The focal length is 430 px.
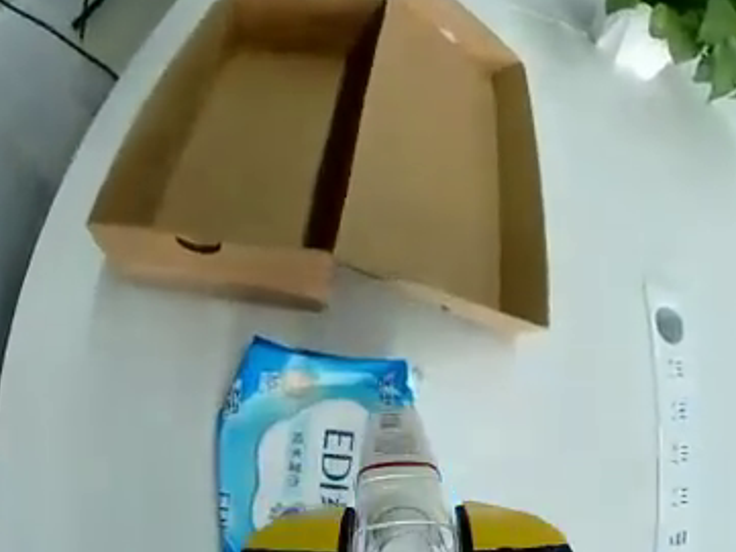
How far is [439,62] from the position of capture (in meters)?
0.362

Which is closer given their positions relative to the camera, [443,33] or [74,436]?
[74,436]

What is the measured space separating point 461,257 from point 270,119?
0.708 feet

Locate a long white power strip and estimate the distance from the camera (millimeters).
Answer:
[667,430], 301 millimeters

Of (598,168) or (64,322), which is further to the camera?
(598,168)

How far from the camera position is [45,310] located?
27.6 cm

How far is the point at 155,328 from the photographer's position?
0.285 metres

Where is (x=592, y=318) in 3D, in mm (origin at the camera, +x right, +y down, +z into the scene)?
(194, 34, 336)

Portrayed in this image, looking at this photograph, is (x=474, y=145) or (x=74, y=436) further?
(x=474, y=145)

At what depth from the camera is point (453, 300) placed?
256 millimetres

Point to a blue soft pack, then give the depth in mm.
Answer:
(292, 459), 231 mm

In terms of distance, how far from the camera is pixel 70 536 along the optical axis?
211mm

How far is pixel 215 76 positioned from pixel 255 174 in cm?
13.0

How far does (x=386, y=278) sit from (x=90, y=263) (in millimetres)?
245

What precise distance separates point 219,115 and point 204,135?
1.08 inches

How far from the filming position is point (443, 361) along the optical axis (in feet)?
0.996

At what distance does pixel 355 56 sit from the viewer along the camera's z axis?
409mm

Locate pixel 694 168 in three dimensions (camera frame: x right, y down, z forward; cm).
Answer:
(45.0, -16.8, 46.4)

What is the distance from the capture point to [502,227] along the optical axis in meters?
0.346
